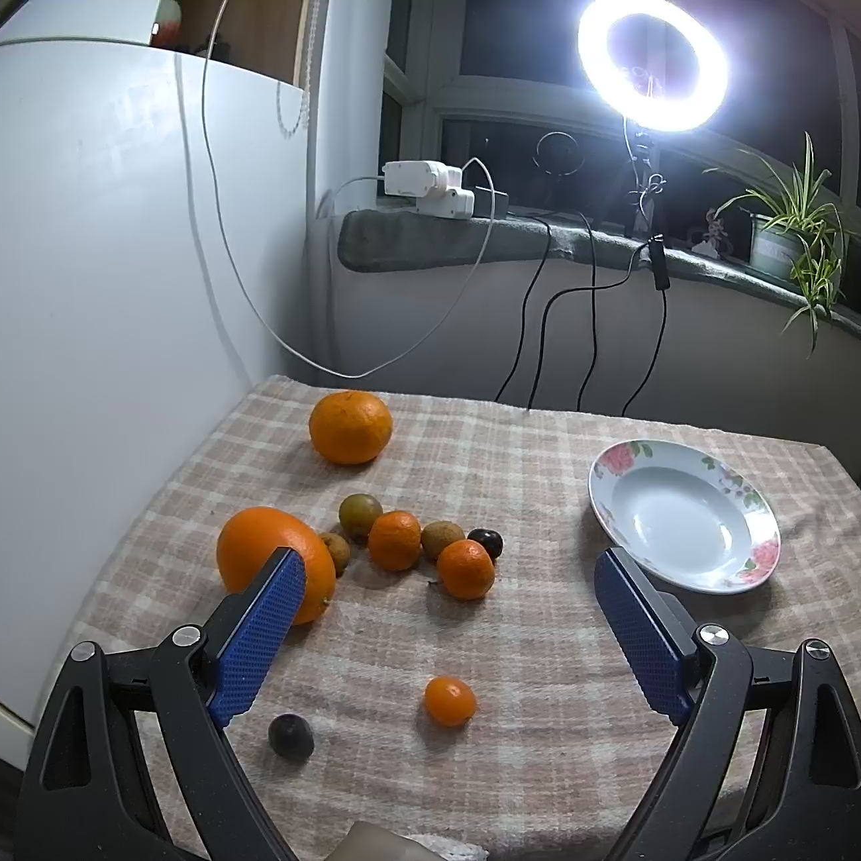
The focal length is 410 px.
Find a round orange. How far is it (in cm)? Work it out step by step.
Pixel: (350, 427)
Opposite edges: (308, 428), (393, 428)
Size in pixels = 393 - 308 = 85 px
Physical size: about 7.3 cm
Distance from the camera = focal length * physical size / size in pixels = 410 * 7.3 / 85 = 35.2 cm
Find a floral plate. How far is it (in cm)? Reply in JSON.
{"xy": [683, 513], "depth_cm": 30.7}
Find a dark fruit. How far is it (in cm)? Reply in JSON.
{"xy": [291, 736], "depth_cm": 14.2}
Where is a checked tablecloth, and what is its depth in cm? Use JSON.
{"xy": [524, 463], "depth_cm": 36.8}
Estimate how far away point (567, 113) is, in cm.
89.4
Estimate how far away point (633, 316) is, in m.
0.51
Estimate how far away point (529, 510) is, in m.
0.32
